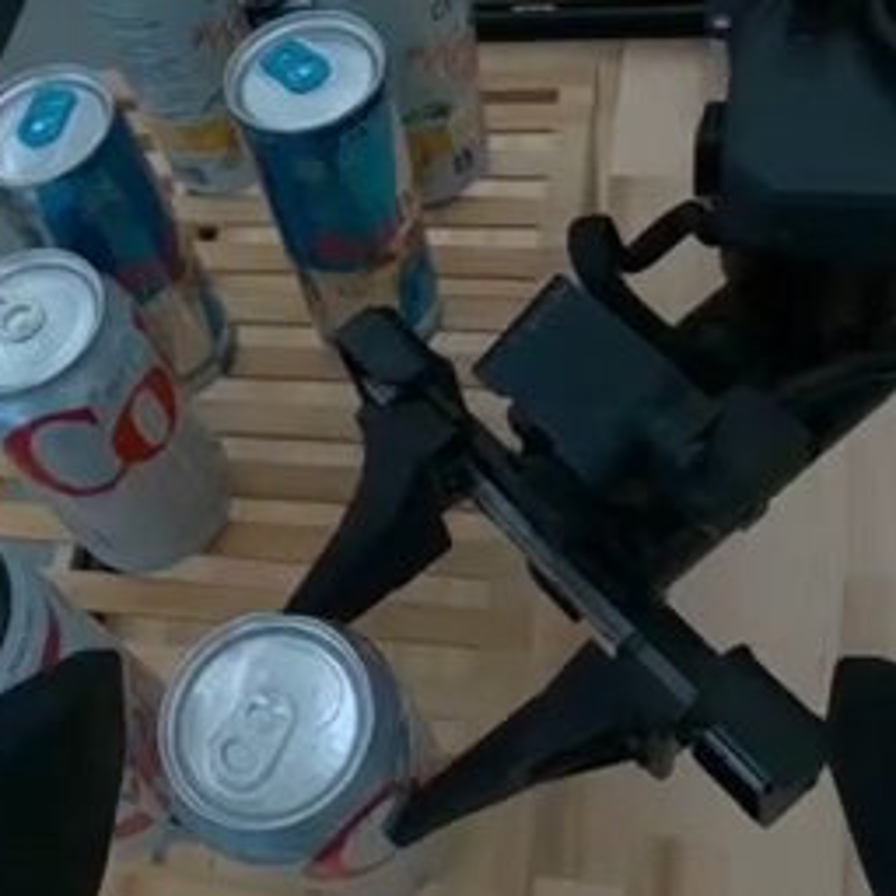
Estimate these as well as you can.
Toward the silver Diet Coke can seen at (x=299, y=750), the blue can seen at (x=57, y=155) must move in the image in this vertical direction: down.
With the silver Diet Coke can seen at (x=299, y=750) as the reference, the blue can seen at (x=57, y=155) lies to the left in the picture.
